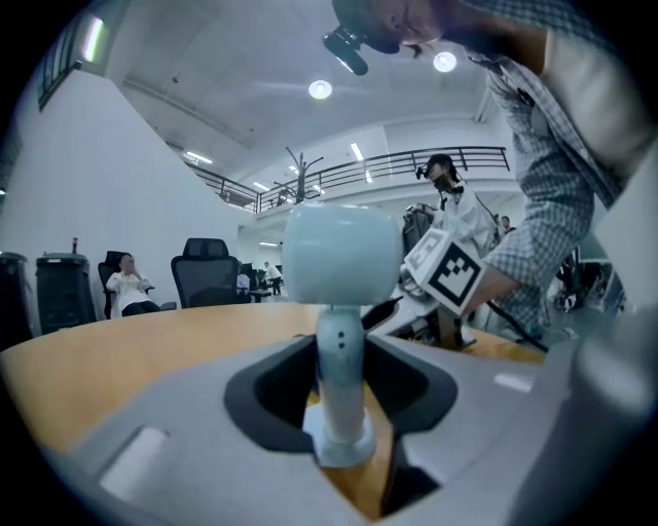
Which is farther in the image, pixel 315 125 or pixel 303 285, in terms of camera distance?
pixel 315 125

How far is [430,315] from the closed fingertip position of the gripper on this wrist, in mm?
93

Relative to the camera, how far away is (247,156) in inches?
168.31

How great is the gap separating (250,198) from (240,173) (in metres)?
1.63

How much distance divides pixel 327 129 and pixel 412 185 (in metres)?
2.76

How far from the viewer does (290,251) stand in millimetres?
76

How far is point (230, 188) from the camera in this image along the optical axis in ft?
11.86

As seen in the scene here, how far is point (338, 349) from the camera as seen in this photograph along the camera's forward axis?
0.264 ft

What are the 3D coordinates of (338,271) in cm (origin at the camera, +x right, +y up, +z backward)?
(0.3, -0.5, -7.5)

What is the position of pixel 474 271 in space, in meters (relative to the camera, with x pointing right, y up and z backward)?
(0.138, -0.009, -0.121)

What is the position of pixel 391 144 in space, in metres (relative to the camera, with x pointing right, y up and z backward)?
(1.420, 2.920, -3.144)

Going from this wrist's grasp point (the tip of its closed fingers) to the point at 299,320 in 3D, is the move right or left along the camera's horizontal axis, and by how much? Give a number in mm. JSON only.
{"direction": "left", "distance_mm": 100}

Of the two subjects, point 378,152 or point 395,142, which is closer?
point 395,142

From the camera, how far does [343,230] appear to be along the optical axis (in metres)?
0.08

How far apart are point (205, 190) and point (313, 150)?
378.5 centimetres

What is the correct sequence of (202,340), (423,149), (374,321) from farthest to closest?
(423,149) > (202,340) > (374,321)

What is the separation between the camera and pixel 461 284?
0.12 meters

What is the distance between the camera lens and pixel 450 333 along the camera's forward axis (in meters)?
0.14

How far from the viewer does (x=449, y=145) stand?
263.5 cm

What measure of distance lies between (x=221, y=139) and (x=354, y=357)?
6.27 m

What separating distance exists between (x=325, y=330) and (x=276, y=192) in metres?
5.26

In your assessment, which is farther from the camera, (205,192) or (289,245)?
(205,192)

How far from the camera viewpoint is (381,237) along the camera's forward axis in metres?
0.08

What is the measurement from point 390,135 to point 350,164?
1331 mm

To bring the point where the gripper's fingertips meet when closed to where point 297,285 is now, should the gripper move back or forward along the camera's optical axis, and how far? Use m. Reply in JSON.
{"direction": "back", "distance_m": 0.031}

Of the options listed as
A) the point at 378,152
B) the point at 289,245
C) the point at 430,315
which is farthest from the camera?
the point at 378,152

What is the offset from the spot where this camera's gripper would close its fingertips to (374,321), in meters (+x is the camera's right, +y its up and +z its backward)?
(0.049, -0.028, -0.093)
